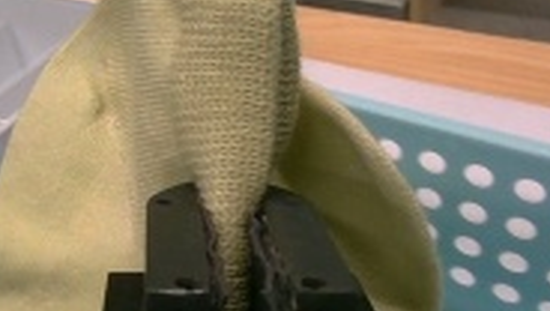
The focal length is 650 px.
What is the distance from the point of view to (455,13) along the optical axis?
161.3 cm

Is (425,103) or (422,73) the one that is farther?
(422,73)

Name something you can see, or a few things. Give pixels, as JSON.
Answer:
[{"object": "yellow-green sock", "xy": [195, 139]}]

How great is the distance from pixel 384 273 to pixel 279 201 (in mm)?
29

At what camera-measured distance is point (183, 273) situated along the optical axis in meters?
0.077

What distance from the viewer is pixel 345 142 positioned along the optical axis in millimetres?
106

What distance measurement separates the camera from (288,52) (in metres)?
0.094

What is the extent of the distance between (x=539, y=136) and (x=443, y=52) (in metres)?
0.117

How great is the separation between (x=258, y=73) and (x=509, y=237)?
15.5 centimetres

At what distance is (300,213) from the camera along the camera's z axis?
3.75 inches

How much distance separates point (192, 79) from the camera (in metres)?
0.094

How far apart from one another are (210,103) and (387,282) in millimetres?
46

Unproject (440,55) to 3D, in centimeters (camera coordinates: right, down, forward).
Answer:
(10.0, -6.2, 43.2)

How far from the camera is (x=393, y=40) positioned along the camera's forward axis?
0.451 m

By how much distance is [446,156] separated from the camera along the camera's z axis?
21.8cm

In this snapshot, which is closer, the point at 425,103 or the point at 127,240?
the point at 127,240

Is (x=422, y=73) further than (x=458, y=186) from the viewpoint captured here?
Yes

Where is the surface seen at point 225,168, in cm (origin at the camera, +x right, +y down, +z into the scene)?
(-0.7, 0.2, 9.4)
